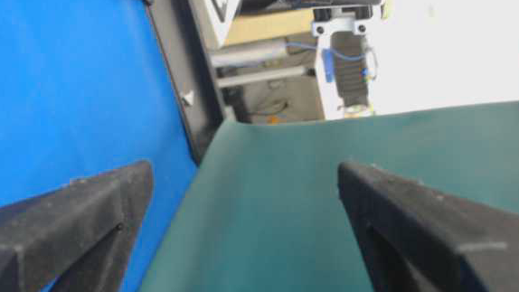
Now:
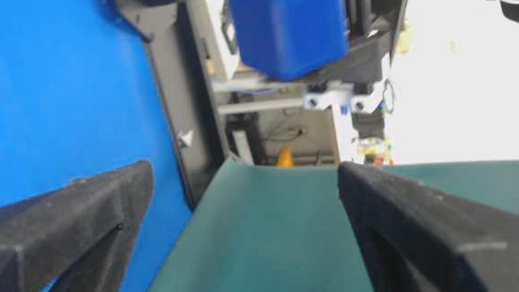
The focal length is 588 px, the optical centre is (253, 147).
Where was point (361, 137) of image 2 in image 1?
[346, 105]
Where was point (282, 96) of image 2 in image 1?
[267, 69]
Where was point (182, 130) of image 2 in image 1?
[184, 90]
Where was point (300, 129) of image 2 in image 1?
[286, 102]
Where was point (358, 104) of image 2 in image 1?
[360, 27]
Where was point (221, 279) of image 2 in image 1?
[232, 224]
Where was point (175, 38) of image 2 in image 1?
[172, 2]
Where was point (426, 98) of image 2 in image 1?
[407, 62]
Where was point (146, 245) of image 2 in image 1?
[159, 197]
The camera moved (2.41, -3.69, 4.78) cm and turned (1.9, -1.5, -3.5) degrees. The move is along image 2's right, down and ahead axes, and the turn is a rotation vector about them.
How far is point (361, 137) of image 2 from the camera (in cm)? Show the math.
Same point in image 1: (346, 105)
Lens distortion: small
Corrected for the turn = (346, 105) rotated by (-1.9, 1.5, 3.5) degrees = (363, 131)
Parallax in y = 131 - 137 = -6 px, too small to triangulate
Estimated depth ≈ 296.0 cm
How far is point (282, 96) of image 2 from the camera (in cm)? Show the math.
Same point in image 1: (267, 69)
Lens distortion: small
Corrected for the turn = (267, 69) rotated by (-1.9, 1.5, 3.5) degrees = (286, 90)
Parallax in y = 90 - 96 = -6 px, too small to triangulate
Estimated depth ≈ 299.1 cm
